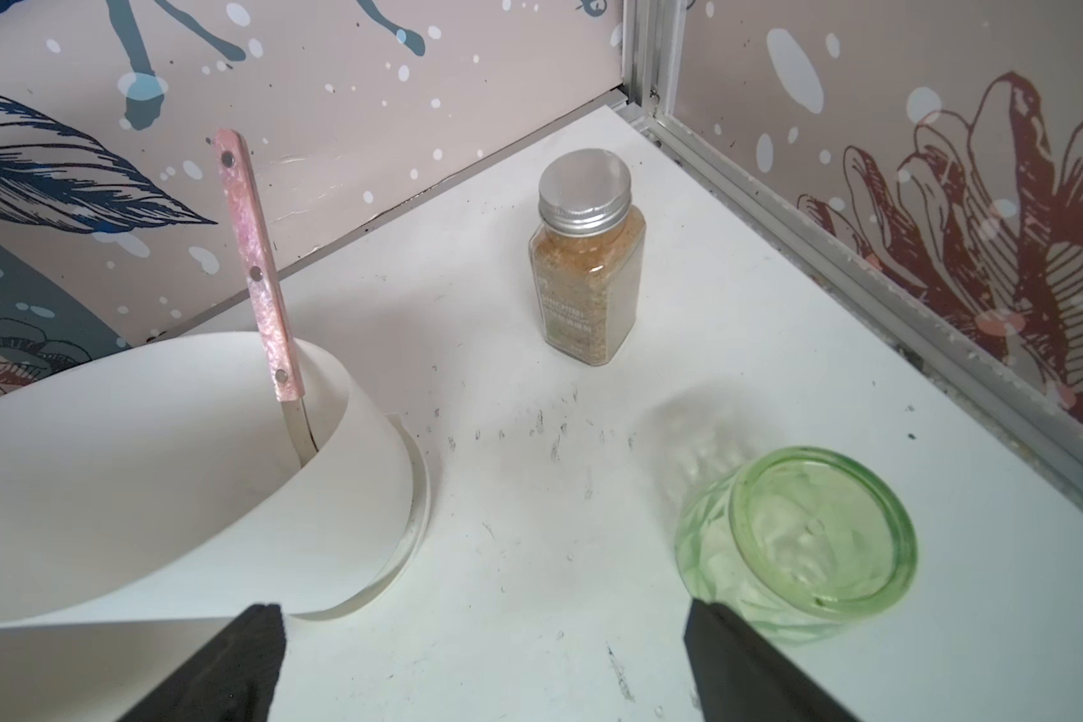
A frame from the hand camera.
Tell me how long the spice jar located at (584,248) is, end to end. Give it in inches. ~4.5 inches
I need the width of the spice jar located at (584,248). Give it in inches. ~2.3 inches
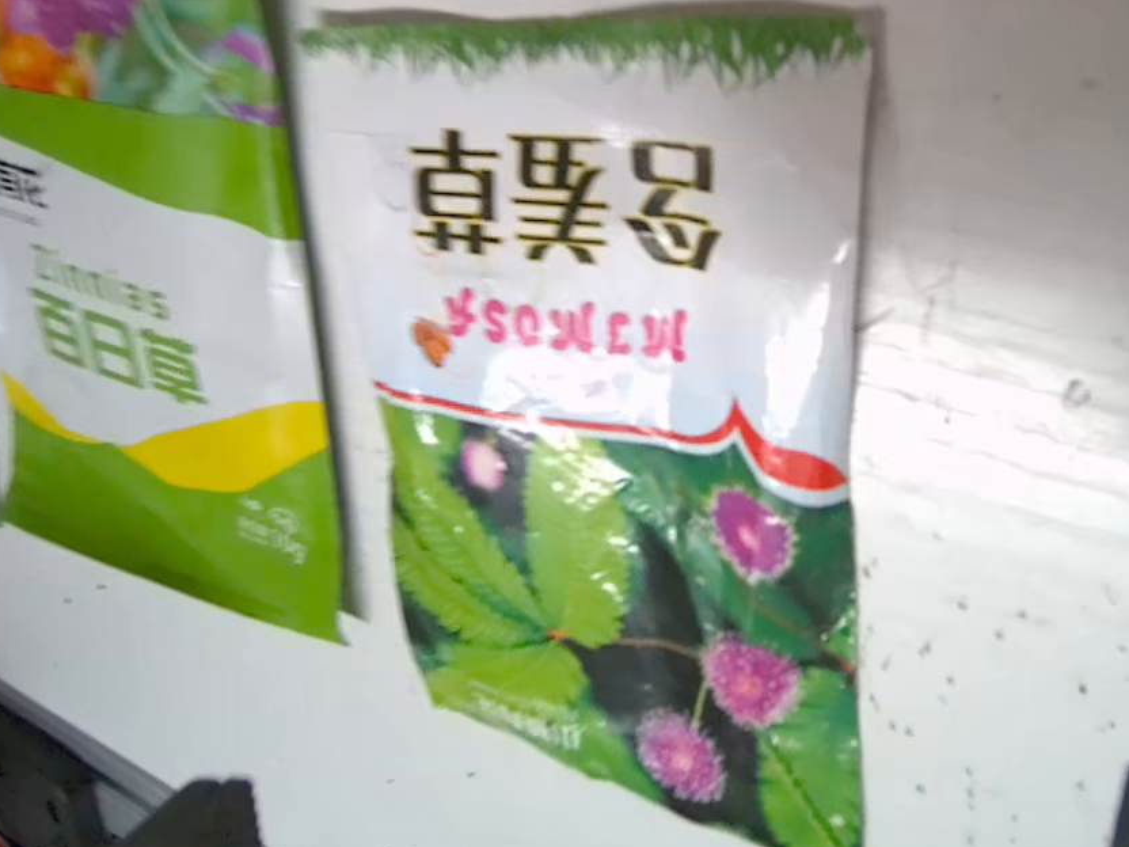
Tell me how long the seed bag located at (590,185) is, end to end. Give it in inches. ~5.7 inches
